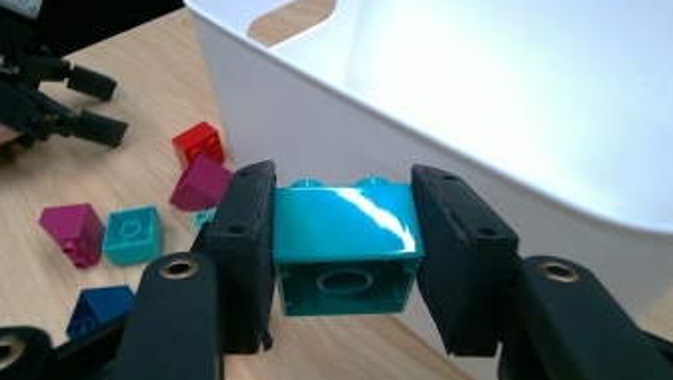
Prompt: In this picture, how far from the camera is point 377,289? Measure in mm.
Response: Somewhere near 106 mm.

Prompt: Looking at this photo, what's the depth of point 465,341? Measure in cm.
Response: Depth: 8.2 cm.

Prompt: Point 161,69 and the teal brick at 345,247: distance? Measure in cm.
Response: They're about 43.4 cm apart.

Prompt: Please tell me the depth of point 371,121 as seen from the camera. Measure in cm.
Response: It's 15.4 cm away.

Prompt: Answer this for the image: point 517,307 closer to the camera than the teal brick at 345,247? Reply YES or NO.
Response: YES

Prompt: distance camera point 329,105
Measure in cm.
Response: It's roughly 16.7 cm from the lens.

